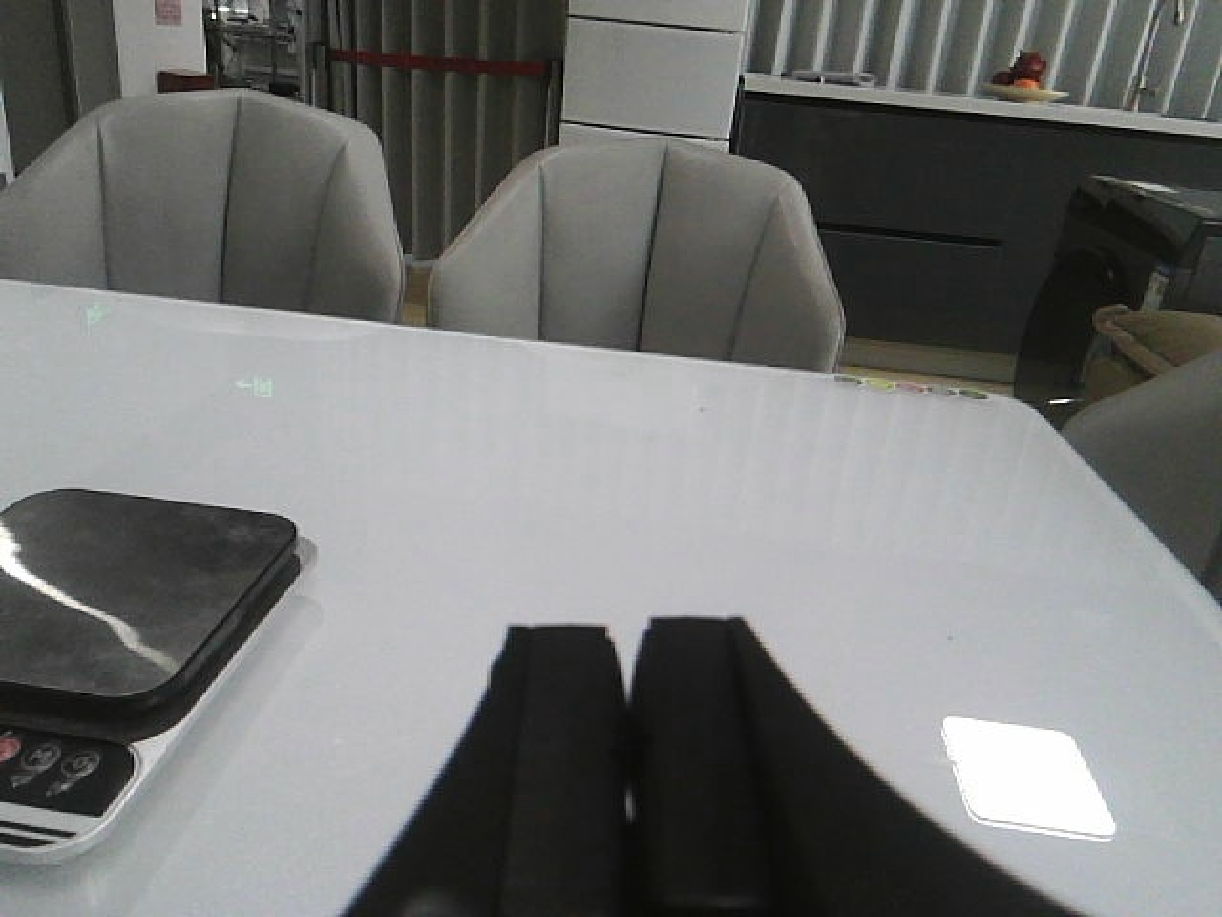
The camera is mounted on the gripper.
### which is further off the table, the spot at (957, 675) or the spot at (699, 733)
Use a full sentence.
Of the spot at (957, 675) and the spot at (699, 733), the spot at (699, 733) is higher.

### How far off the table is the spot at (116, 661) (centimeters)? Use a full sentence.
Measured up from the table, the spot at (116, 661) is at 3.8 centimeters.

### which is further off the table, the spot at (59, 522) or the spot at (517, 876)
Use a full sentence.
The one that's higher is the spot at (517, 876).

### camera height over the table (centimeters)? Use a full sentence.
The camera is 26.7 centimeters above the table.

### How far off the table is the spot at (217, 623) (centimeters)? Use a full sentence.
Measured up from the table, the spot at (217, 623) is at 3.9 centimeters.

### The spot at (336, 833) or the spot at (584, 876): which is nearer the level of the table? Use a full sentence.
Of the spot at (336, 833) and the spot at (584, 876), the spot at (336, 833) is lower.

